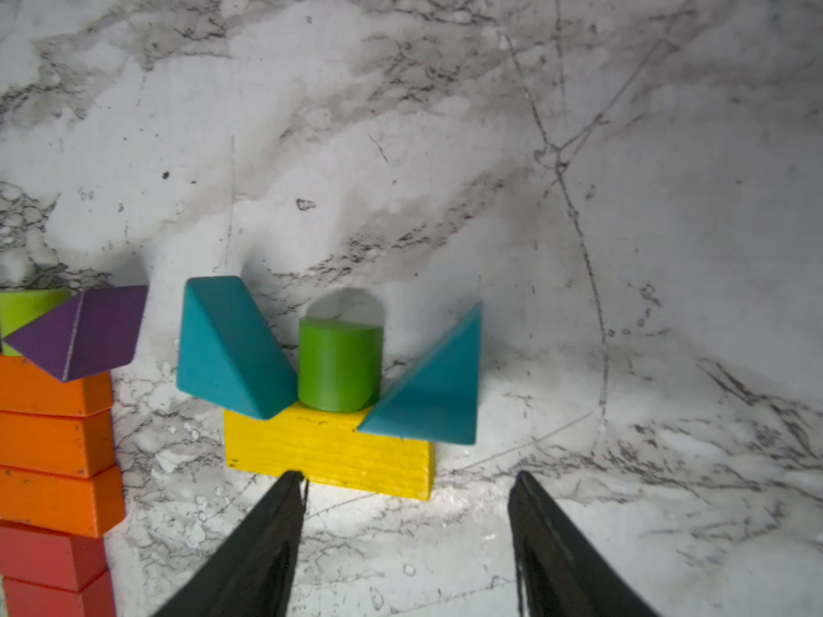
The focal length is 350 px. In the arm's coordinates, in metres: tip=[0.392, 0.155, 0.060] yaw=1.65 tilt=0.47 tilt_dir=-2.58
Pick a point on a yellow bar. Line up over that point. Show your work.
Yellow bar: at (308, 440)
Going straight down, the gripper lands at: (431, 444)
Gap right in the picture ≈ -0.049 m
Gap up in the picture ≈ -0.004 m
Picture right, in the arm's axes = (cos(yaw), sin(yaw)) = (cos(1.65), sin(1.65)) = (-0.079, 0.997)
Picture up, in the arm's axes = (-sin(yaw), cos(yaw)) = (-0.997, -0.079)
Move = gap right × picture right + gap up × picture up = -0.049 × (-0.079, 0.997) + (-0.004) × (-0.997, -0.079) = (0.008, -0.049) m
Target = tip + move = (0.392, 0.155) + (0.008, -0.049) = (0.400, 0.106) m
Distance to move = √(0.008² + (-0.049)²) = 0.050 m
Lined up before moving (within 0.02 m)? 0.050 ≥ 0.02, so no
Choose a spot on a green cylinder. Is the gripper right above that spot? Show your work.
Green cylinder: at (339, 345)
Going straight down, the gripper lands at: (431, 444)
Gap right in the picture ≈ -0.035 m
Gap up in the picture ≈ 0.033 m
Picture right, in the arm's axes = (cos(yaw), sin(yaw)) = (cos(1.65), sin(1.65)) = (-0.079, 0.997)
Picture up, in the arm's axes = (-sin(yaw), cos(yaw)) = (-0.997, -0.079)
Move = gap right × picture right + gap up × picture up = -0.035 × (-0.079, 0.997) + 0.033 × (-0.997, -0.079) = (-0.030, -0.038) m
Target = tip + move = (0.392, 0.155) + (-0.030, -0.038) = (0.362, 0.117) m
Distance to move = √((-0.030)² + (-0.038)²) = 0.048 m
Lined up (within 0.02 m)? 0.048 ≥ 0.02, so no
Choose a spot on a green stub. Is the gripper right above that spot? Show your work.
Green stub: at (20, 307)
Going straight down, the gripper lands at: (431, 444)
Gap right in the picture ≈ -0.207 m
Gap up in the picture ≈ 0.042 m
Picture right, in the arm's axes = (cos(yaw), sin(yaw)) = (cos(1.65), sin(1.65)) = (-0.079, 0.997)
Picture up, in the arm's axes = (-sin(yaw), cos(yaw)) = (-0.997, -0.079)
Move = gap right × picture right + gap up × picture up = -0.207 × (-0.079, 0.997) + 0.042 × (-0.997, -0.079) = (-0.026, -0.210) m
Target = tip + move = (0.392, 0.155) + (-0.026, -0.210) = (0.366, -0.055) m
Distance to move = √((-0.026)² + (-0.210)²) = 0.212 m
Lined up (within 0.02 m)? 0.212 ≥ 0.02, so no
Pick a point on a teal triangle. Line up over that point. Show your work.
Teal triangle: at (236, 371)
Going straight down, the gripper lands at: (431, 444)
Gap right in the picture ≈ -0.070 m
Gap up in the picture ≈ 0.024 m
Picture right, in the arm's axes = (cos(yaw), sin(yaw)) = (cos(1.65), sin(1.65)) = (-0.079, 0.997)
Picture up, in the arm's axes = (-sin(yaw), cos(yaw)) = (-0.997, -0.079)
Move = gap right × picture right + gap up × picture up = -0.070 × (-0.079, 0.997) + 0.024 × (-0.997, -0.079) = (-0.018, -0.072) m
Target = tip + move = (0.392, 0.155) + (-0.018, -0.072) = (0.374, 0.083) m
Distance to move = √((-0.018)² + (-0.072)²) = 0.074 m
Lined up before moving (within 0.02 m)? 0.074 ≥ 0.02, so no
